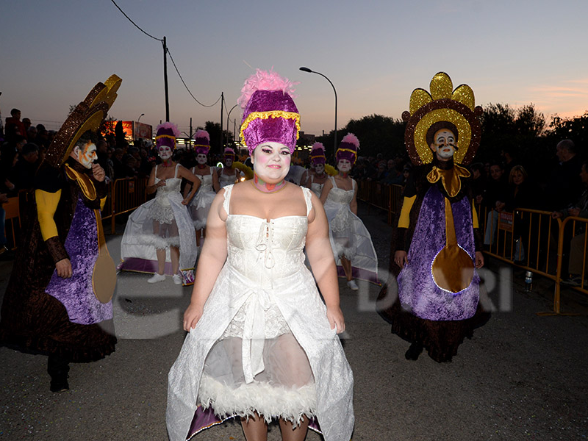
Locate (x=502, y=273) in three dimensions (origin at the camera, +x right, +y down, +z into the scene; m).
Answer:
(3.53, 0.90, 7.79)

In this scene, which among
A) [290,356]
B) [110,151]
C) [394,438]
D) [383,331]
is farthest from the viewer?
[110,151]

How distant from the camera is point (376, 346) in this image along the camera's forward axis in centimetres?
471

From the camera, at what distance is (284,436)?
2.58 meters

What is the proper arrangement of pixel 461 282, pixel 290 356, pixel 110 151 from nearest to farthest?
pixel 290 356
pixel 461 282
pixel 110 151

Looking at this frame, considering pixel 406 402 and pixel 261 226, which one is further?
pixel 406 402

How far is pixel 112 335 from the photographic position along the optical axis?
12.5ft

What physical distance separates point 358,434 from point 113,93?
330cm

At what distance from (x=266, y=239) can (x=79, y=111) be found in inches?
76.9

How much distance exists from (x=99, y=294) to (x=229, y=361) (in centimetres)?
165

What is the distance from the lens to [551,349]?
15.3ft

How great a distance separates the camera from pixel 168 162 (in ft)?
22.6

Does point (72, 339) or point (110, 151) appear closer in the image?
point (72, 339)

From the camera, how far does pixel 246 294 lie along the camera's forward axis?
8.27 feet

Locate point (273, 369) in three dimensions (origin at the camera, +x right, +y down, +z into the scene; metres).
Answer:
(-0.11, 0.82, 2.51)

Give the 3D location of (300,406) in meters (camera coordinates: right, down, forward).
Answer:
(0.03, 0.98, 2.41)

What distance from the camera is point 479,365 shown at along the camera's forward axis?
4.28 m

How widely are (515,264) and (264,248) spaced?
19.8ft

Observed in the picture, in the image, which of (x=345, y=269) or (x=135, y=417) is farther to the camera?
(x=345, y=269)

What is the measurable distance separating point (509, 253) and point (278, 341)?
22.4 ft

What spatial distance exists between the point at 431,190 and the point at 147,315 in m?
3.56

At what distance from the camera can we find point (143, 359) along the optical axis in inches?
168

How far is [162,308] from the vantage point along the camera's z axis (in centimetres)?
573
